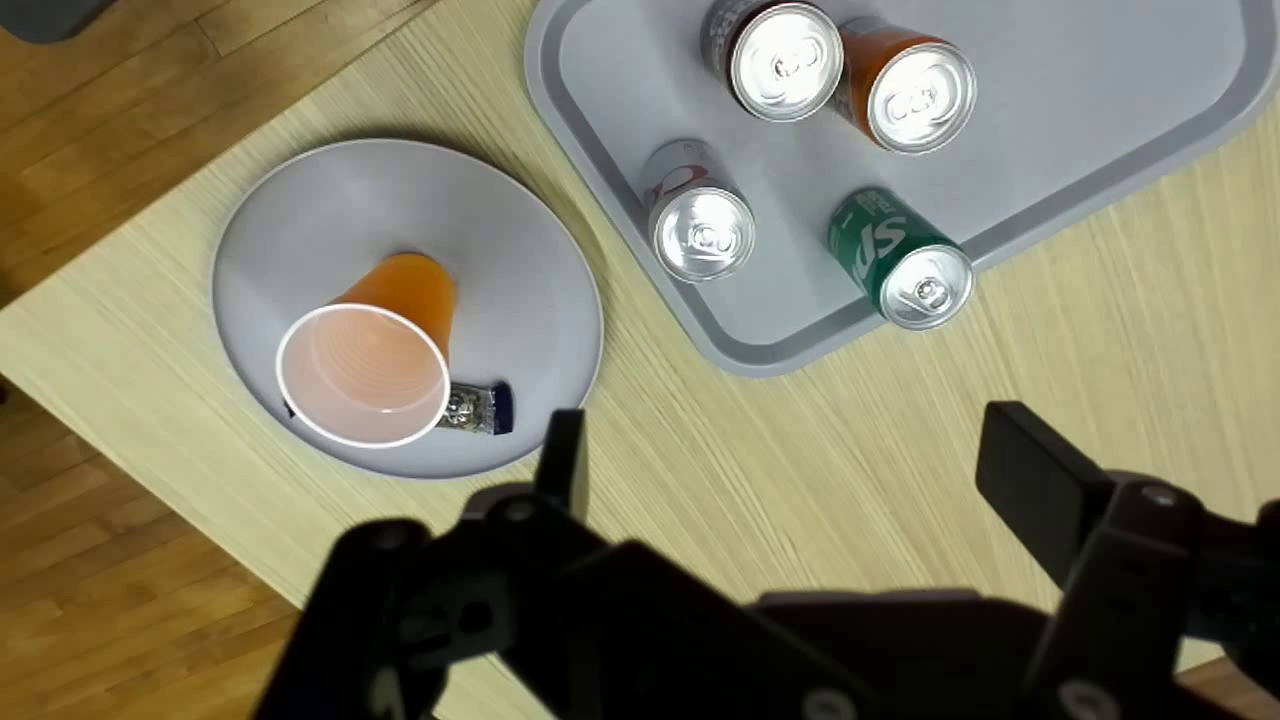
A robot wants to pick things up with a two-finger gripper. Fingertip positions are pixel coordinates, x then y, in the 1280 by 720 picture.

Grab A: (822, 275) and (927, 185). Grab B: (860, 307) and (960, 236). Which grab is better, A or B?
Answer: B

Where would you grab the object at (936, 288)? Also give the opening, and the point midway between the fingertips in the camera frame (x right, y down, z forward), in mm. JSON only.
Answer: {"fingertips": [[855, 308], [958, 222]], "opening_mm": 76, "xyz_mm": [155, -51, 438]}

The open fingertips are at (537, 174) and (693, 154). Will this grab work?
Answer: No

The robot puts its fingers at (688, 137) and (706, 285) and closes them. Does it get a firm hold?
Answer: Yes

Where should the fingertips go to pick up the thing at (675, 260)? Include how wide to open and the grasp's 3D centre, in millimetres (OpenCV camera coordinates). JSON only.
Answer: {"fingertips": [[633, 238], [761, 191]], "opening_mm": 77, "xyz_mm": [28, -77, 414]}

